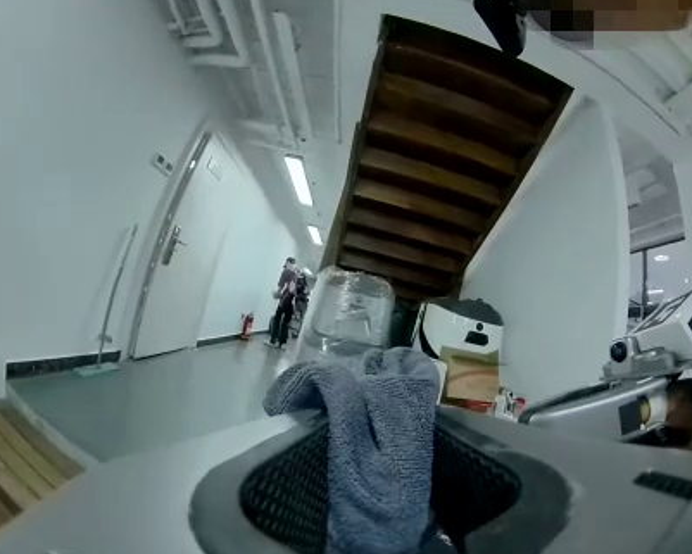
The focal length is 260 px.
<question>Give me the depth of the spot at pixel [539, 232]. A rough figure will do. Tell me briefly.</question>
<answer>It's 149 centimetres away.</answer>
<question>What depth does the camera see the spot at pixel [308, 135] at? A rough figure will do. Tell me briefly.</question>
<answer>235 centimetres from the camera.</answer>
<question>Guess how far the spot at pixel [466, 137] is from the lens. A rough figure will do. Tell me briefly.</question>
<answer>162 centimetres.</answer>
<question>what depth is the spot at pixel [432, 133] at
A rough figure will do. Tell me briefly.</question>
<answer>Looks like 163 centimetres.</answer>
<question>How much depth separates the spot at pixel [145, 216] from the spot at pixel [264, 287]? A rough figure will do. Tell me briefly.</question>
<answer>It's 274 centimetres farther away.</answer>
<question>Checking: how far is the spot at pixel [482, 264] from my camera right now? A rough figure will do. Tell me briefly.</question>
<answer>It's 226 centimetres away.</answer>
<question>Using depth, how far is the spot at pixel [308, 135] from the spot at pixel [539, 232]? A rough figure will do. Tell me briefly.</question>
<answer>roughly 218 centimetres</answer>
